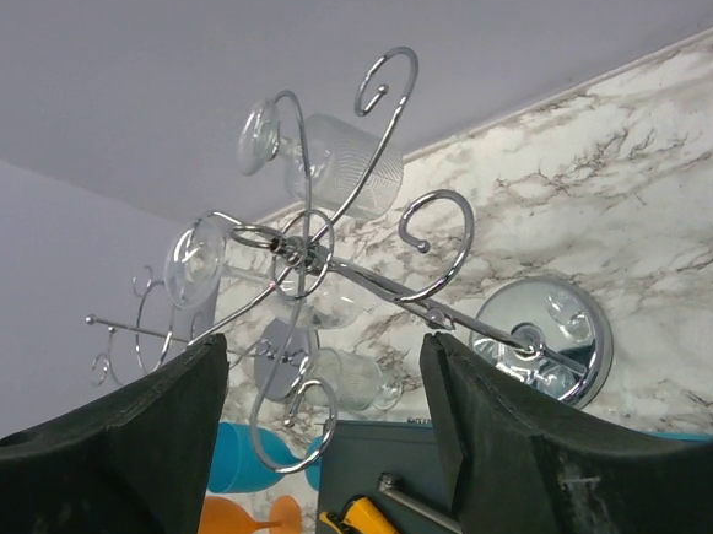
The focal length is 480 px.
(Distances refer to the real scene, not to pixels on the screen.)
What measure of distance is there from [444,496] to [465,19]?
490mm

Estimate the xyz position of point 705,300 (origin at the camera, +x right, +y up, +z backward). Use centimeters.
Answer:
(30.1, -2.9, -41.5)

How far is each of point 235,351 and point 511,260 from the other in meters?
0.543

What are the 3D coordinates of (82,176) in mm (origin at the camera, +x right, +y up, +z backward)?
(-505, 167, -875)

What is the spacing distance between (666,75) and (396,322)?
40.7 cm

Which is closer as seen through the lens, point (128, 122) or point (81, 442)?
point (81, 442)

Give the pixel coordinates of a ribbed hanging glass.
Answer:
(350, 166)

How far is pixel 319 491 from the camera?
0.594 meters

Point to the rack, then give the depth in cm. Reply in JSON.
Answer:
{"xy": [319, 246], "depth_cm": 29.3}

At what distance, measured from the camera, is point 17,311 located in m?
0.794

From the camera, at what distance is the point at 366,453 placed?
562 millimetres

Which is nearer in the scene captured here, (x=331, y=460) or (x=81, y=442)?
(x=81, y=442)

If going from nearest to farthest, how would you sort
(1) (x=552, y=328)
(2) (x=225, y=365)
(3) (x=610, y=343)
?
(2) (x=225, y=365) < (3) (x=610, y=343) < (1) (x=552, y=328)

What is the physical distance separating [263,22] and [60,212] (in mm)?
587

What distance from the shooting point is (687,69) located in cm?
48.5

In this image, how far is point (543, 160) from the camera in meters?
0.568

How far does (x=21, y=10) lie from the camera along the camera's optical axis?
0.528 meters

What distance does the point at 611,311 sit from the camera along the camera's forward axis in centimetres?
46.5

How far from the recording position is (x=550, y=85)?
580 mm
